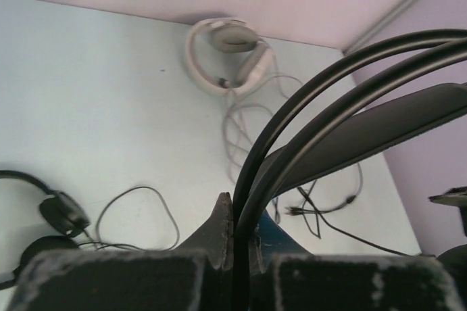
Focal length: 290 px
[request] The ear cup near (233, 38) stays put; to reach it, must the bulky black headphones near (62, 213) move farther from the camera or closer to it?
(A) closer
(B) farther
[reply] B
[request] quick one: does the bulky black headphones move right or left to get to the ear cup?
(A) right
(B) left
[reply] A
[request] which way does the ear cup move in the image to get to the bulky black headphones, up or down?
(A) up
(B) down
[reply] B
